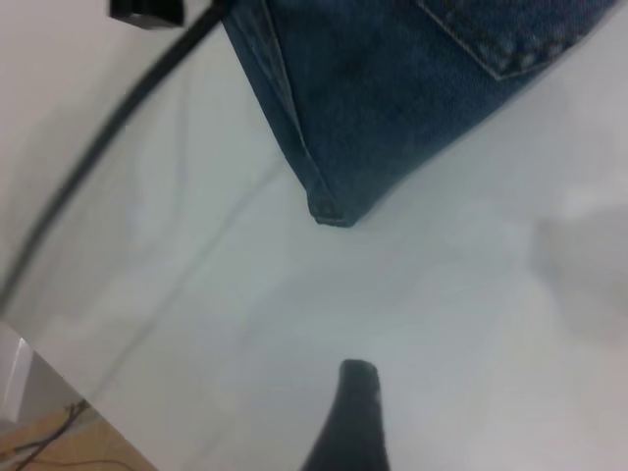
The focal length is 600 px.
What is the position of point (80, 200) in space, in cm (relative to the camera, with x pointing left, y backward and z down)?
(16.7, -44.2, -2.9)

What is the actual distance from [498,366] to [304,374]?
0.12m

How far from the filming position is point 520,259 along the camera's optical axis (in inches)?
11.20

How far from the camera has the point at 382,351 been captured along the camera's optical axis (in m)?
0.33

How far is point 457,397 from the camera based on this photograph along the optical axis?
1.030 feet

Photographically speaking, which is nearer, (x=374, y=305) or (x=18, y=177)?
(x=374, y=305)

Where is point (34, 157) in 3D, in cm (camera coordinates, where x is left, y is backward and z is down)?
(20.9, -46.0, -6.4)

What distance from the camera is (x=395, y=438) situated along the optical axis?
0.34 m

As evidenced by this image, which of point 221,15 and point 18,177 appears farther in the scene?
point 18,177

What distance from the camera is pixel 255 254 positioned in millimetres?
367

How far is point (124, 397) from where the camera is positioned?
1.501 ft

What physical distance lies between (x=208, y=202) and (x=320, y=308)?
0.326ft

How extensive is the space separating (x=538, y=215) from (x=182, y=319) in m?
0.24

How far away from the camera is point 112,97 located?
0.40 m

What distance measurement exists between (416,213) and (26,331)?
0.37 meters

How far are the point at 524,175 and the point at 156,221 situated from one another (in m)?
0.24

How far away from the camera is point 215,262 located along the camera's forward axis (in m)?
0.39

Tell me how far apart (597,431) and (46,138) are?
405 mm

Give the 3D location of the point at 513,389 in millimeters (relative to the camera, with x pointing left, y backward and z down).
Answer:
(-101, -297, 73)

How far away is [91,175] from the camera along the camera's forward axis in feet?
1.41
